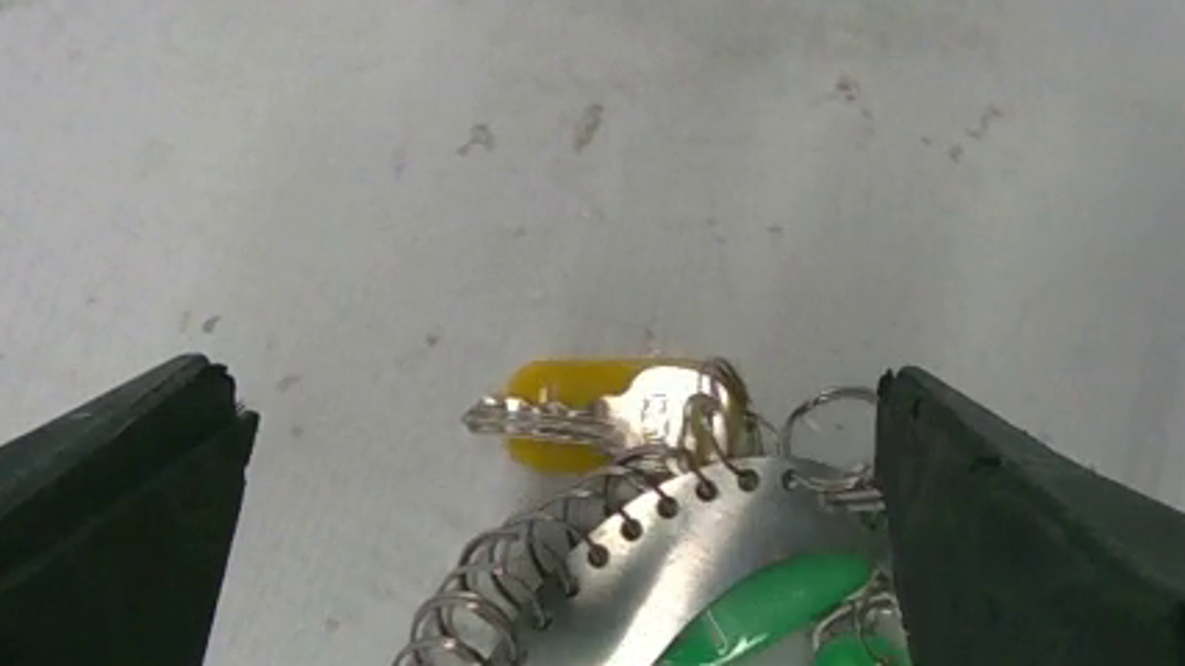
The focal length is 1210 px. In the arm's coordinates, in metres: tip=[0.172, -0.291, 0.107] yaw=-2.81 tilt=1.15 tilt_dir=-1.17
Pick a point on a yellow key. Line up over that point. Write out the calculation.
Yellow key: at (567, 412)
Where the gripper would land: (644, 454)
Gap right in the image ~ -0.015 m
Gap up in the image ~ 0.008 m
Image right, in the arm's axes = (cos(yaw), sin(yaw)) = (cos(-2.81), sin(-2.81)) = (-0.946, -0.326)
Image up, in the arm's axes = (-sin(yaw), cos(yaw)) = (0.326, -0.946)
Move = gap right * image right + gap up * image up = -0.015 * (-0.946, -0.326) + 0.008 * (0.326, -0.946) = (0.017, -0.003) m
Goal = tip + move = (0.172, -0.291) + (0.017, -0.003) = (0.189, -0.294) m
Distance to move = sqrt(0.017**2 + (-0.003)**2) = 0.017 m
Lined up before the move (within 0.02 m)? 0.017 < 0.02, so yes
